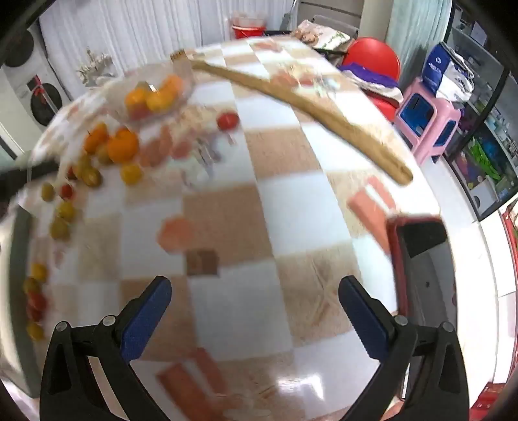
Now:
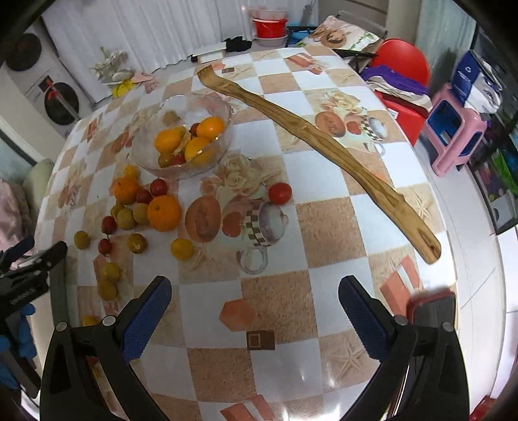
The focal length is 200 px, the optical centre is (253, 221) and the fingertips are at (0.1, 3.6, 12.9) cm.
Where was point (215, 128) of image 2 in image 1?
[175, 81]
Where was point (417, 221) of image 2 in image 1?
[377, 144]
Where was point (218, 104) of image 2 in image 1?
[182, 69]
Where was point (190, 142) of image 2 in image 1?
[153, 95]
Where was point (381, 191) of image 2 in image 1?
[333, 119]
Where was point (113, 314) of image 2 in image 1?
[61, 259]
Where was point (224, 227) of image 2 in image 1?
[173, 153]
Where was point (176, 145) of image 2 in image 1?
[142, 100]
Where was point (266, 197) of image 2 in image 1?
[215, 127]
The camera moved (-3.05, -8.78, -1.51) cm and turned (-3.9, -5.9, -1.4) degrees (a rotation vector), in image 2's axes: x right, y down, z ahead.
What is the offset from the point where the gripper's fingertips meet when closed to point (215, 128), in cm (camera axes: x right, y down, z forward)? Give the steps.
Same point in image 1: (175, 81)
Lens distortion: too large to triangulate
Depth by eye: about 20.9 cm
Right of the camera: about -4.4 cm
Down from the camera: about -10.7 cm
Offset = (right, down, depth) - fingertips = (-4.4, -10.7, 20.9) - (0.1, 3.6, 12.9) = (-4.5, -14.3, 8.0) cm
Would closing now pinch that exact spot? no
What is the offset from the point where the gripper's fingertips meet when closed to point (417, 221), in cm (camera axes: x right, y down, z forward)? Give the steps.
Same point in image 1: (377, 144)
Lens distortion: too large to triangulate
Depth by eye: about 16.3 cm
Right of the camera: about 17.8 cm
Down from the camera: about 0.0 cm
Offset = (right, down, depth) - fingertips = (17.8, 0.0, 16.3) - (0.1, 3.6, 12.9) = (17.7, -3.6, 3.4) cm
Would closing now pinch that exact spot? no
